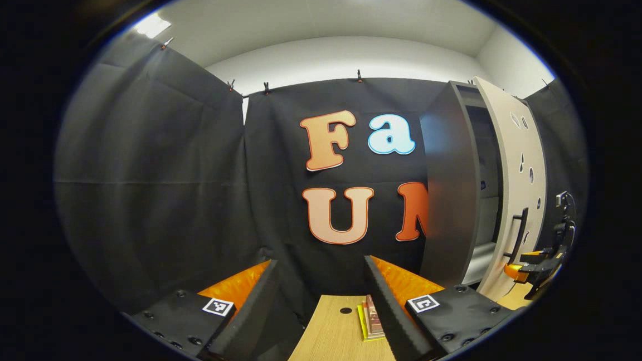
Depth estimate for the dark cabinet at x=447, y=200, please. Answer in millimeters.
444

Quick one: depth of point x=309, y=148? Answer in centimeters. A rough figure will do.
86

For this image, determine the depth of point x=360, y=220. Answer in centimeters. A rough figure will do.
79

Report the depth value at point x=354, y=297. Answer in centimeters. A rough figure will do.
74

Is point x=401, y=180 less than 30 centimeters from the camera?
No

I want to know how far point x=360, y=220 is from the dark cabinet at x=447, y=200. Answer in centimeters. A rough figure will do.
43

